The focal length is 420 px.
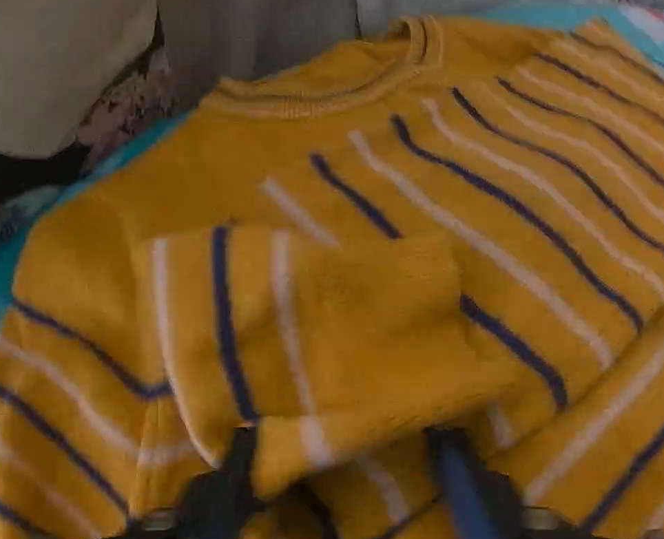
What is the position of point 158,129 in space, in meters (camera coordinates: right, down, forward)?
(-0.122, -0.102, 0.273)

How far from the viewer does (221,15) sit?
28.9 cm

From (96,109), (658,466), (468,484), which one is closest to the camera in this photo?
(468,484)

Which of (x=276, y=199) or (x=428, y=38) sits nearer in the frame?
(x=276, y=199)

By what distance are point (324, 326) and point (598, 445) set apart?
0.362ft

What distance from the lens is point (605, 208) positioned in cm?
17.5

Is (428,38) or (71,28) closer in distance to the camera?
(71,28)

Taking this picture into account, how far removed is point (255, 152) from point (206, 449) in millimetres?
158

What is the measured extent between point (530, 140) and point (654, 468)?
174mm

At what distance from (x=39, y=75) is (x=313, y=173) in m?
0.157

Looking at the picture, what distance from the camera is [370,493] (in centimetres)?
12.6

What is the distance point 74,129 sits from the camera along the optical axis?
0.693ft

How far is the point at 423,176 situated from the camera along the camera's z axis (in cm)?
19.9

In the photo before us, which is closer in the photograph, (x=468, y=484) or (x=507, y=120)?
(x=468, y=484)

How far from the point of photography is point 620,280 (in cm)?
15.1

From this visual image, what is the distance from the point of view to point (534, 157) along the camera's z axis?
0.650ft

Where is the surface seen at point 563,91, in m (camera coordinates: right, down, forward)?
(0.146, -0.120, 0.228)

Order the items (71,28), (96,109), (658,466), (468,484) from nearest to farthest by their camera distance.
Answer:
(468,484) < (658,466) < (71,28) < (96,109)

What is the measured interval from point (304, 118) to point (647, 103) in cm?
22.3

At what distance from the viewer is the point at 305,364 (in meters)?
0.131

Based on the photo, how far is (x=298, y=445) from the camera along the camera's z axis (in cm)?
10.1

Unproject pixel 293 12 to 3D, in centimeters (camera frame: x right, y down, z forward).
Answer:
(-3.4, -21.7, 30.9)

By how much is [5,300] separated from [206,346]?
7.58 inches
